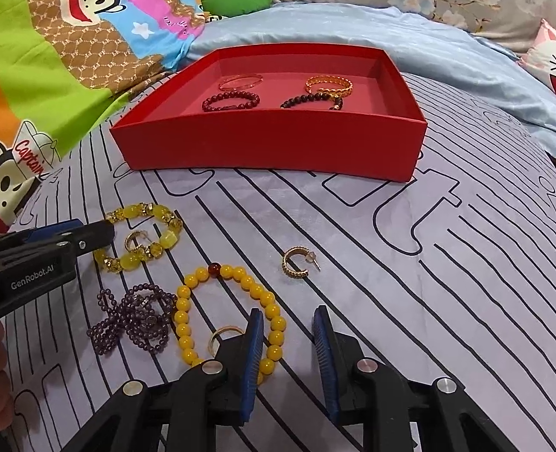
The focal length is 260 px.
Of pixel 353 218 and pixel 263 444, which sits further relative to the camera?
pixel 353 218

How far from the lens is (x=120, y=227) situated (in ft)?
0.59

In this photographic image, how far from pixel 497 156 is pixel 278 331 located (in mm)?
271

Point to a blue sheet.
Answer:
[414,36]

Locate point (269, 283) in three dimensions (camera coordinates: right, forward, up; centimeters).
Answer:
(-0.5, 13.9, -3.0)

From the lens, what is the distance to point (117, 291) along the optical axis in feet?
0.47

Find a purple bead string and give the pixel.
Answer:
(133, 319)

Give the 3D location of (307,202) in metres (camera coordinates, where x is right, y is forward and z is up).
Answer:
(0.019, 0.172, 0.015)

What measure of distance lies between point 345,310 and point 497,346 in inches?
3.66

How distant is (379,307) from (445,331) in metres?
0.04

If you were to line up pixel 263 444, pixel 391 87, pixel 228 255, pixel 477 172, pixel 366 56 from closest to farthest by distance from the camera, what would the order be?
pixel 263 444, pixel 228 255, pixel 477 172, pixel 391 87, pixel 366 56

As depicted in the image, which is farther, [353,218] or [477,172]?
[477,172]

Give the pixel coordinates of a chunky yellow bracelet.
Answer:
(133, 258)

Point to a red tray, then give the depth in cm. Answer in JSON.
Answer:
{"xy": [270, 144], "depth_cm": 17.4}

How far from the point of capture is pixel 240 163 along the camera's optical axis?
0.630 feet

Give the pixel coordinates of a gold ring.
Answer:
[223,335]

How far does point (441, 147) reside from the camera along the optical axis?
20.5 centimetres

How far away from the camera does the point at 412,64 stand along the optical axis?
38.2cm

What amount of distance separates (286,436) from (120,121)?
256 mm

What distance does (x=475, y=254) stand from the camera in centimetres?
13.3

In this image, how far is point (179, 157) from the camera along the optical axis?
197mm

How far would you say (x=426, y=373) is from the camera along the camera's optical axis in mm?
97

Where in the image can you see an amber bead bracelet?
(240, 276)
